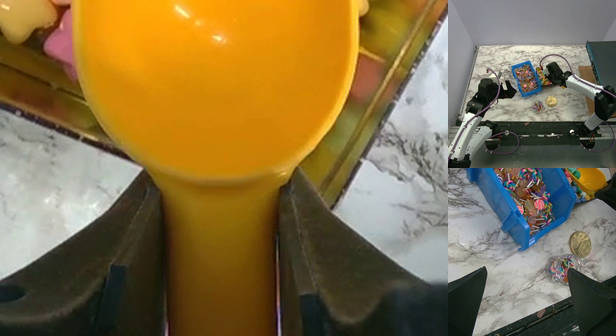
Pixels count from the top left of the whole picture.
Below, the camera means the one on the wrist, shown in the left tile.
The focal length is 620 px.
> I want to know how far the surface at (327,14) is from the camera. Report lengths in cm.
Roughly 13.1 cm
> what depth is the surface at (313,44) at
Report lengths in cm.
Roughly 13.3 cm
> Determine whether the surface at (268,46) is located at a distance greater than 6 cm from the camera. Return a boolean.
True
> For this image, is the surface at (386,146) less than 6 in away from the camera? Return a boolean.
False
